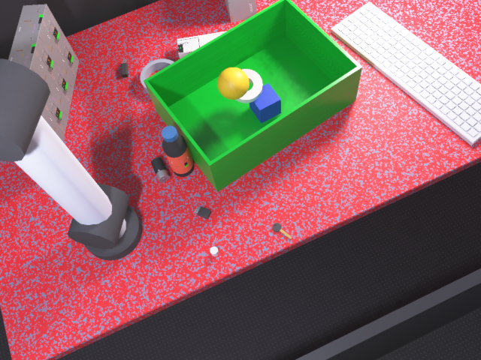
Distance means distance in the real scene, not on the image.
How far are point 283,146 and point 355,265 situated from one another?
2.370 feet

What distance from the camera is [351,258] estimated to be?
1.672 meters

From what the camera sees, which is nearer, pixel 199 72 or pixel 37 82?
pixel 37 82

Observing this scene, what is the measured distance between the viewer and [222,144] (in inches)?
44.18

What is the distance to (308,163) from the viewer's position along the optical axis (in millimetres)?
1085

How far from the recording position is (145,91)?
121.1cm

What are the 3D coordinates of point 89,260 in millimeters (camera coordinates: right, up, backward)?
(-308, -165, -1031)

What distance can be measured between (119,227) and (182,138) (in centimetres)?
21.5

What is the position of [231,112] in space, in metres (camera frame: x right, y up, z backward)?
(-0.022, 0.155, -1.158)

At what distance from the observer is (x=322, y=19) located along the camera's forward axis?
1.261 meters

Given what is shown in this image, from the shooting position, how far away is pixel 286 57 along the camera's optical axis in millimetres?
1215

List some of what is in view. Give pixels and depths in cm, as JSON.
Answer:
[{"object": "battery", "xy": [160, 169], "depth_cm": 108.1}, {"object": "bottle", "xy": [176, 151], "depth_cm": 100.5}]

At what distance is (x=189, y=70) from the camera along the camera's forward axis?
112.9 cm

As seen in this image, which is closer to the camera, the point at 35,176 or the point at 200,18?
the point at 35,176

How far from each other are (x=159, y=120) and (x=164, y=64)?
0.498ft

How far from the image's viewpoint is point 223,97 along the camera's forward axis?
117.8 centimetres

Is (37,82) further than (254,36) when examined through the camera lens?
No

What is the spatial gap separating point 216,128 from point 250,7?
0.341m
